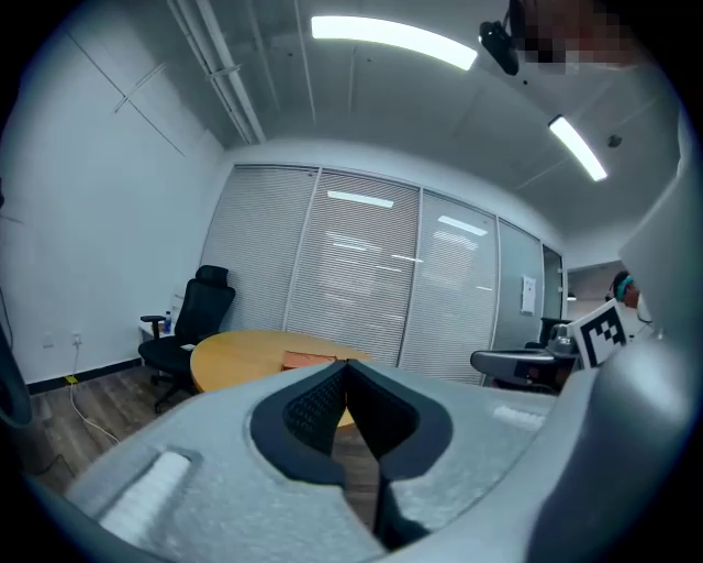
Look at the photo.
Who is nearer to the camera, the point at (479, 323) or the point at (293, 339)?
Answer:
point at (293, 339)
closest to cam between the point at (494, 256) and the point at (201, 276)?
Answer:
point at (201, 276)
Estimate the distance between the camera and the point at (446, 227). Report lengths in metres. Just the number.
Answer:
1.60
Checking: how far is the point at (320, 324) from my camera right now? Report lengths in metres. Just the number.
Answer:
1.44
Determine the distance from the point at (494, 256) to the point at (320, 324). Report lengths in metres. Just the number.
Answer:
2.11
